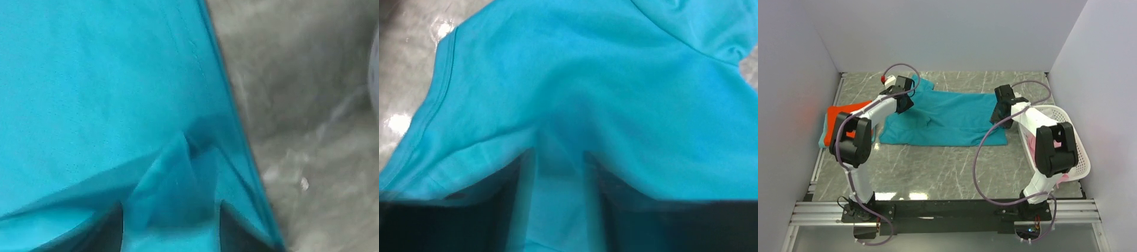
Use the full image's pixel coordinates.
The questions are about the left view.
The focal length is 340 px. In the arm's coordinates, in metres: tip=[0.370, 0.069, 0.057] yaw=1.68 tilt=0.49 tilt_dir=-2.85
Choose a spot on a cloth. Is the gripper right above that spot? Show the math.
Cloth: at (46, 76)
Spot straight below the gripper: (180, 173)
Offset right in the image: about -0.070 m
Offset up in the image: about 0.052 m
Image right, in the arm's axes = (cos(yaw), sin(yaw)) = (cos(1.68), sin(1.68)) = (-0.109, 0.994)
Image up, in the arm's axes = (-sin(yaw), cos(yaw)) = (-0.994, -0.109)
Move = offset right * image right + offset up * image up = -0.070 * (-0.109, 0.994) + 0.052 * (-0.994, -0.109) = (-0.044, -0.075) m
Target = tip + move = (0.370, 0.069) + (-0.044, -0.075) = (0.326, -0.006) m
Length of the move = sqrt((-0.044)^2 + (-0.075)^2) = 0.087 m
Lined up (within 0.02 m)? 0.087 >= 0.02, so no
